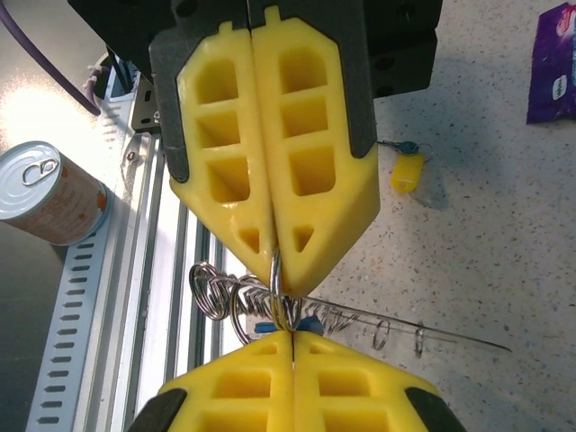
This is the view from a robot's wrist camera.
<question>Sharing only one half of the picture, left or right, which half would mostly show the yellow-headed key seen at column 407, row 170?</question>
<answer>Right.</answer>
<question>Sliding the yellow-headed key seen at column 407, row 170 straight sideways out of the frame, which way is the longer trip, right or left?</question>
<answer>Left.</answer>
